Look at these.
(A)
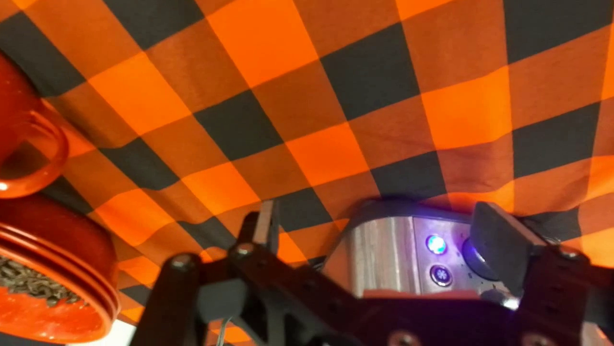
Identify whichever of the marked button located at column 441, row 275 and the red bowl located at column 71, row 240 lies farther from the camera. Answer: The red bowl lies farther out.
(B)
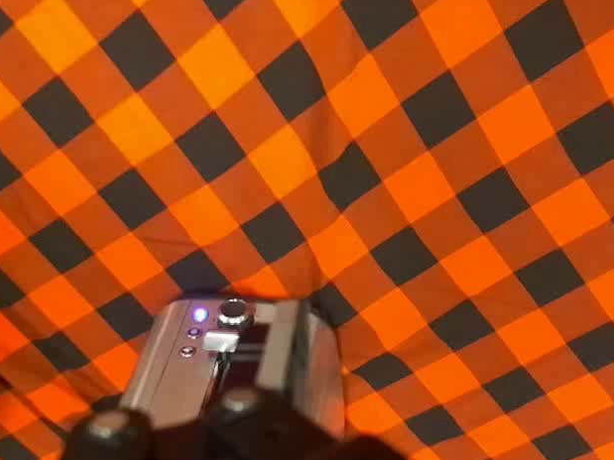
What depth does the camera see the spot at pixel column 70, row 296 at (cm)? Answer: Looks like 61.7 cm.
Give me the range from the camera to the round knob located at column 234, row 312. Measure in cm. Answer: The camera is 54.2 cm from the round knob located at column 234, row 312.
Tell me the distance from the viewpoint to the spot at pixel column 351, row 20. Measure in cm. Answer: Estimated at 46.2 cm.
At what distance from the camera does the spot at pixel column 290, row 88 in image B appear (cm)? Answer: 49.2 cm or so.
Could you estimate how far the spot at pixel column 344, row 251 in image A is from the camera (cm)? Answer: Roughly 21.9 cm.
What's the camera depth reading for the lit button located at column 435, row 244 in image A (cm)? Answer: 19.5 cm, roughly.
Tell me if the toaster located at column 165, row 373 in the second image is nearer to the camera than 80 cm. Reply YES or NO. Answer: YES.
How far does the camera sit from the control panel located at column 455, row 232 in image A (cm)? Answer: About 20.0 cm.
